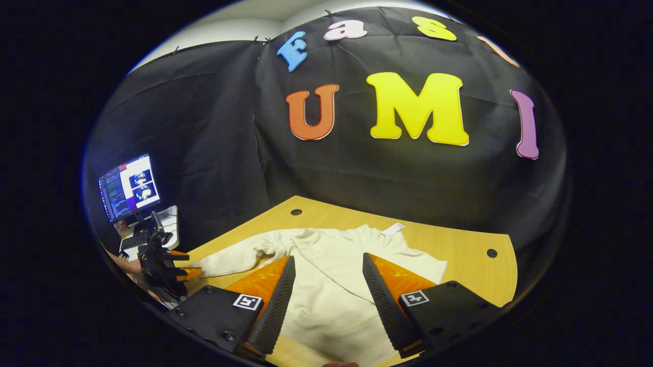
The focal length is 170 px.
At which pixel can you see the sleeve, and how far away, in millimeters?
[240,256], 452 millimeters

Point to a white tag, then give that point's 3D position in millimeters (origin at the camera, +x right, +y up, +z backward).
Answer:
[393, 229], at (248, -177, -560)

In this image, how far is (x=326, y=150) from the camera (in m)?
0.71

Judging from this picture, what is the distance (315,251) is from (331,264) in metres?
0.09

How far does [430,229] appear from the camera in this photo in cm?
52.2

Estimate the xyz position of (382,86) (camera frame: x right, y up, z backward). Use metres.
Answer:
(0.209, 0.429, -0.476)

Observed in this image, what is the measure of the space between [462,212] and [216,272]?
0.91 m

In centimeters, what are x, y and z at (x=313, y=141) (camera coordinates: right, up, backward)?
(-6.2, 24.6, -73.1)

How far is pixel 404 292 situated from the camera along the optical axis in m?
0.07

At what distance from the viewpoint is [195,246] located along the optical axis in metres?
0.81

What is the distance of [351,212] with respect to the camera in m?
0.73

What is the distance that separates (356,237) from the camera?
535 millimetres

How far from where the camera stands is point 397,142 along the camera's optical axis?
21.17 inches

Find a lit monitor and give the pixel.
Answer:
(130, 186)

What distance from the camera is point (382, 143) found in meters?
0.57

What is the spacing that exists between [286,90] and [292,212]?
0.71 m

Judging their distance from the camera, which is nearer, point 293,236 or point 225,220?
point 293,236

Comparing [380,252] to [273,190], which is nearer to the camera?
[380,252]

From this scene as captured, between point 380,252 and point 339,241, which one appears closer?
point 380,252
